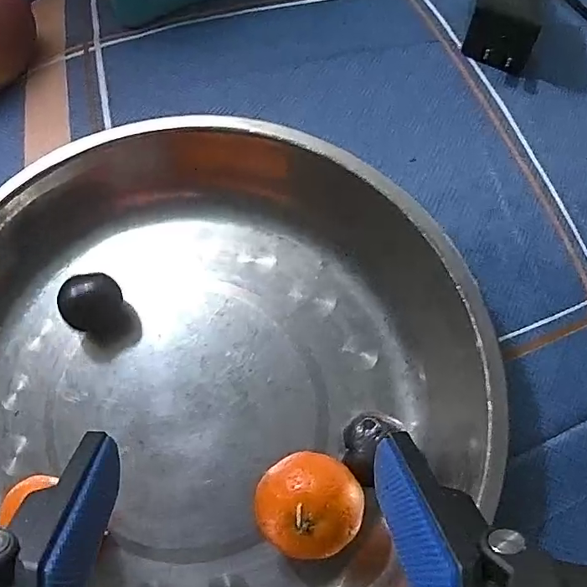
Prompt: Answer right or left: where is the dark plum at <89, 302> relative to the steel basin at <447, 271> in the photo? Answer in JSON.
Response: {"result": "left"}

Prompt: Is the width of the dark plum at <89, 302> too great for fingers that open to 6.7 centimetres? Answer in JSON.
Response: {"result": false}

